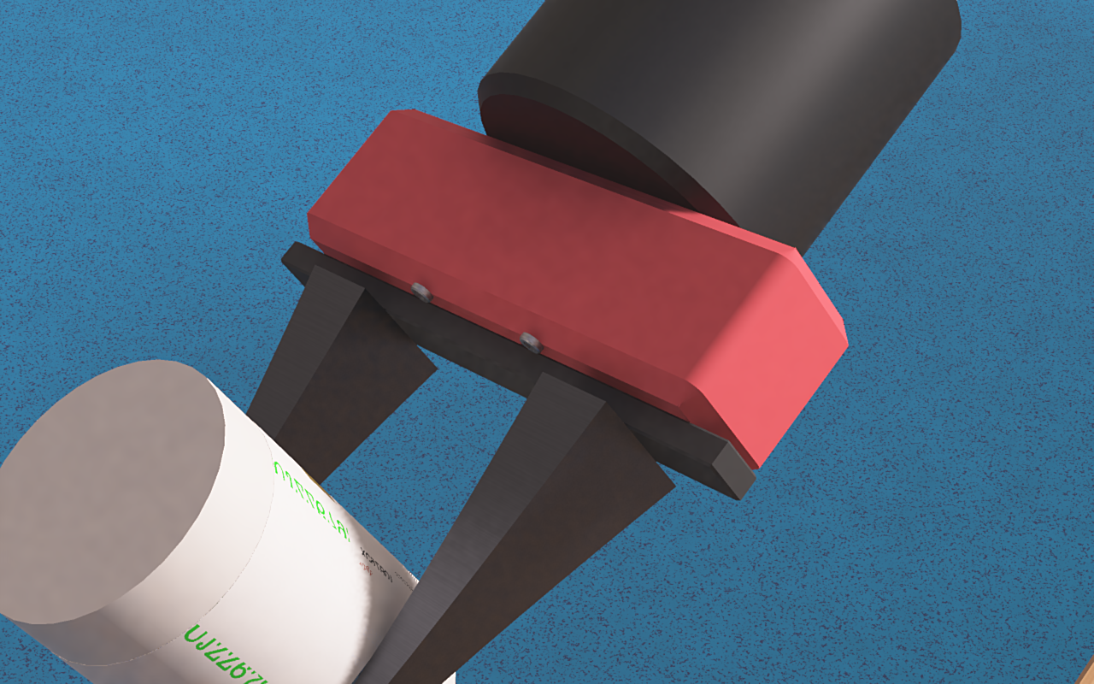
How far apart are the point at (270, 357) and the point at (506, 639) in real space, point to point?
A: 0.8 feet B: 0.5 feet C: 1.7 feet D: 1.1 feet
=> C
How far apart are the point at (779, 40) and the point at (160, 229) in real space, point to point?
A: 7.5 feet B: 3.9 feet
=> A
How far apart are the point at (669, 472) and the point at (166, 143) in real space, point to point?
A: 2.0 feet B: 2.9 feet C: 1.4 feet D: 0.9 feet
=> B
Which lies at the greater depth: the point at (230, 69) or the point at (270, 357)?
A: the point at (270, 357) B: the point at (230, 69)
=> B
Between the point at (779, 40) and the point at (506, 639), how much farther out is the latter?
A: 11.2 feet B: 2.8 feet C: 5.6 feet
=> C
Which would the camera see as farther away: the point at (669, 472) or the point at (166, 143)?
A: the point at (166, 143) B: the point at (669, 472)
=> A
